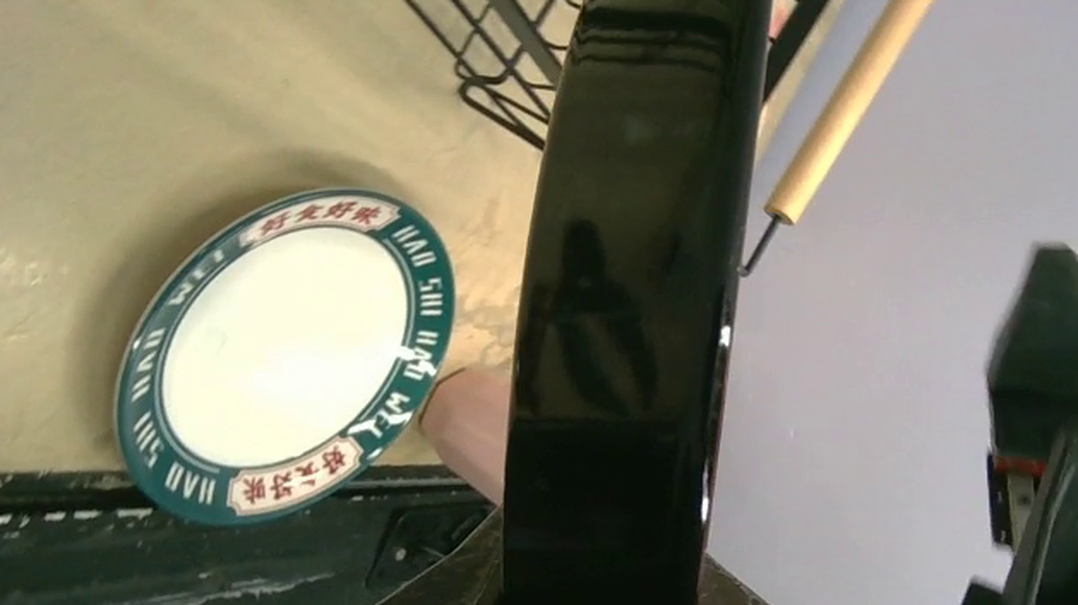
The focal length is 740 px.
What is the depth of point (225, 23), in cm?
29.8
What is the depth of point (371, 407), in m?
0.470
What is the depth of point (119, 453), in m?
0.352
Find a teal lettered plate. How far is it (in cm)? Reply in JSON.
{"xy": [288, 347], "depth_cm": 39.8}
